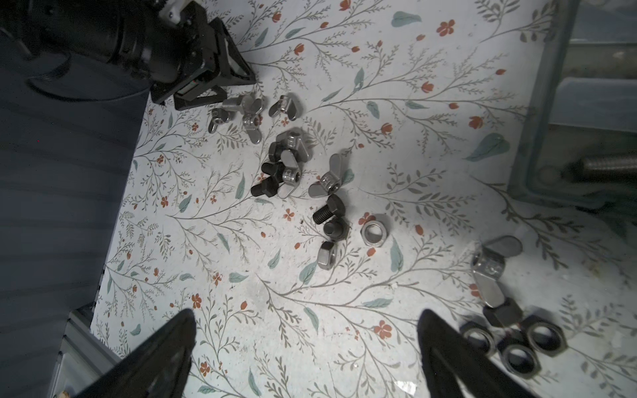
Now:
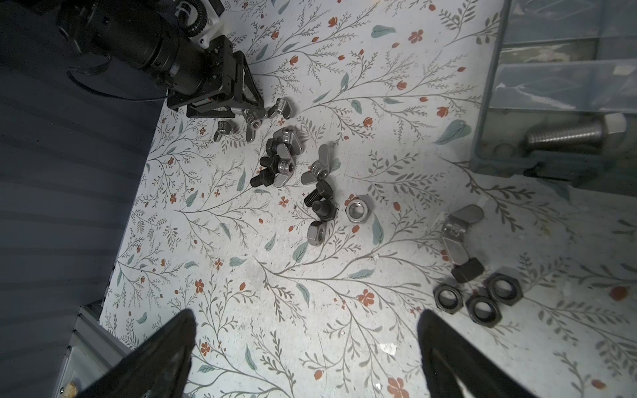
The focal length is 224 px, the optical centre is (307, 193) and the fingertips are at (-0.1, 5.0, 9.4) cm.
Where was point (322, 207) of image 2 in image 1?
[335, 228]
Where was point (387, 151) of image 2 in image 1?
[408, 165]
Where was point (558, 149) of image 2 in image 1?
[621, 181]
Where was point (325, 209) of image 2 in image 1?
[337, 229]
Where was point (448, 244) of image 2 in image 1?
[479, 278]
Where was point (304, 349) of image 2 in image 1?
[313, 379]
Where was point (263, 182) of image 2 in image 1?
[266, 192]
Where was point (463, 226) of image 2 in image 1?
[501, 263]
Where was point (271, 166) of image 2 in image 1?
[274, 175]
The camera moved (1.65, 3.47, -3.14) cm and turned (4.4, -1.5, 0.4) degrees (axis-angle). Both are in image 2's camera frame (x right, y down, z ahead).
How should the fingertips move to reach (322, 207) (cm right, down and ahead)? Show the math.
Same point in image 1: (335, 228)
Lens distortion: small
With the camera's turn undone = (335, 228) rotated by (-4.4, 1.5, -0.4) degrees = (342, 246)
Shift in y = 246 - 207 = 39 px
Pixels from centre = 246 - 193 = 53 px
Depth = (focal length × move down - pixels from centre × move ahead) / shift = (224 × 3.47 - 53 × (-3.14)) / 39 = (777.28 - (-166.42)) / 39 = 943.7 / 39 = 24.2 cm
Right of the camera = (x - centre x) × depth / focal length = (322 - 307) × 24.2 / 224 = 1.6 cm
Down from the camera = (y - centre y) × depth / focal length = (207 - 193) × 24.2 / 224 = 1.5 cm
From the fingertips = (right, down, depth) - fingertips = (1.6, 1.5, 24.2) - (-0.1, 5.0, 9.4) = (1.7, -3.5, 14.8) cm
Between the fingers? no
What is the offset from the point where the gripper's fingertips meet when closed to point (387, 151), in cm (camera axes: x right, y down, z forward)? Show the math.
Same point in image 1: (408, 165)
Lens distortion: small
With the camera's turn undone = (408, 165) rotated by (-4.4, 1.5, -0.4) degrees = (414, 181)
Shift in y = 181 - 151 = 30 px
Pixels from centre = 181 - 193 = -12 px
Depth = (focal length × move down - pixels from centre × move ahead) / shift = (224 × 3.47 - (-12) × (-3.14)) / 30 = (777.28 - 37.68) / 30 = 739.6 / 30 = 24.7 cm
Right of the camera ≈ 8.8 cm
Down from the camera ≈ -4.4 cm
From the fingertips = (right, down, depth) - fingertips = (8.8, -4.4, 24.7) - (-0.1, 5.0, 9.4) = (8.9, -9.4, 15.3) cm
Between the fingers? no
